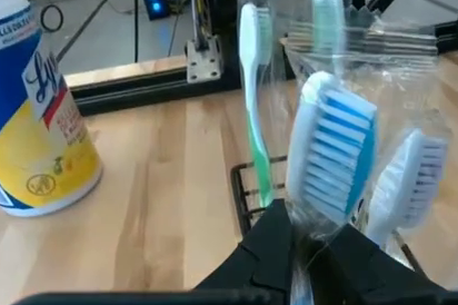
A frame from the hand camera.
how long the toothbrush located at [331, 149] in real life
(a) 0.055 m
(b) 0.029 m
b
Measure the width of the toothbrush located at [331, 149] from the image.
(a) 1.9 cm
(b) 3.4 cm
a
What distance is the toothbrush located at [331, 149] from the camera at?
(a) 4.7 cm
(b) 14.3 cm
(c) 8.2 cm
c
